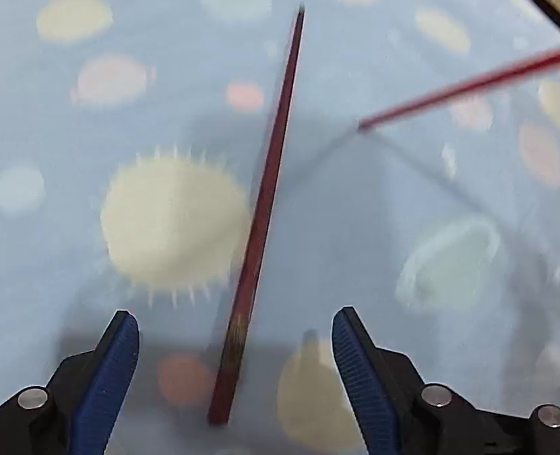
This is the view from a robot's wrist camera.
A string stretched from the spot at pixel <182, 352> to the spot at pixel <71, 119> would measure 11.8 cm.
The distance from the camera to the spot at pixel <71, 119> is 17.2 cm.
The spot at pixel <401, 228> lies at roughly 18.9 cm from the camera.
